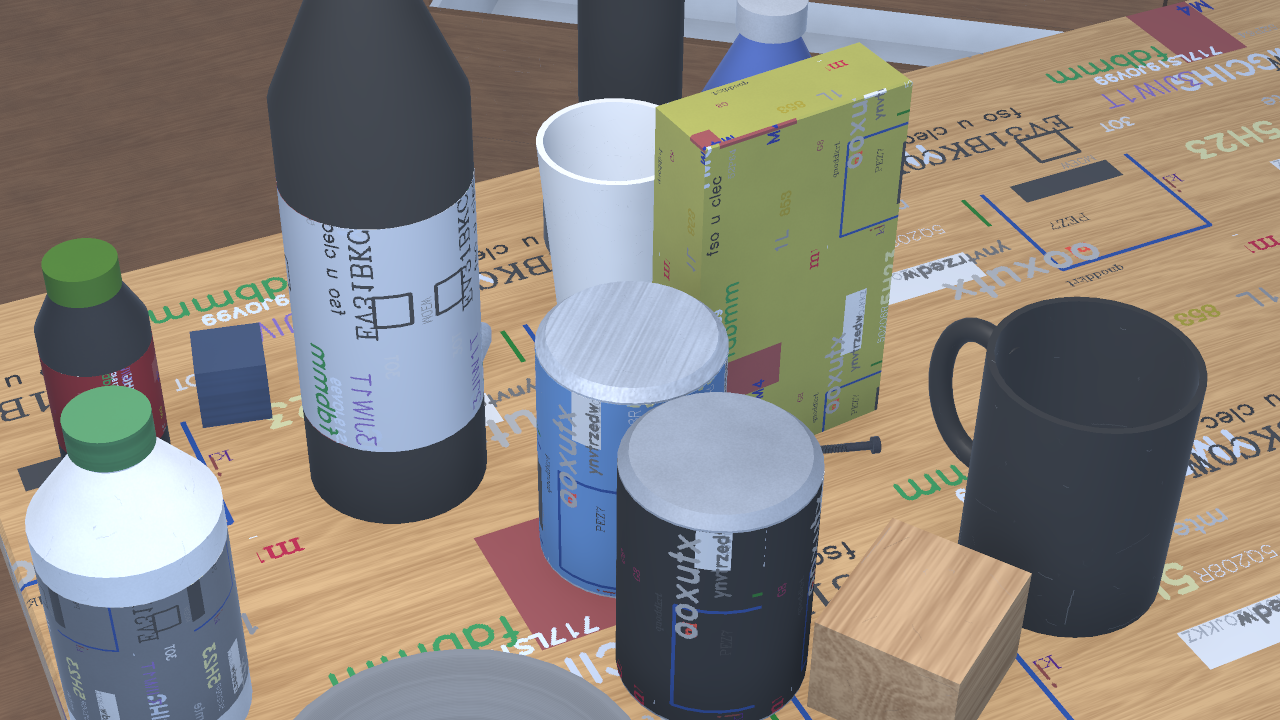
The camera sees the box at <789, 224> at a depth of 83.1 cm.
Between the box at <789, 224> and the block at <230, 375>, the distance is 25.4 cm.
Measured in 3D, the distance from the can at <716, 556> to the bottle at <137, 571> is 19.7 cm.
From the lens, the block at <230, 375> is about 90.2 cm away.
The depth offset of pixel <39, 711> relative to pixel <796, 450> is 116.6 cm.
The estimated depth of the can at <716, 556> from the camera is 72.3 cm.
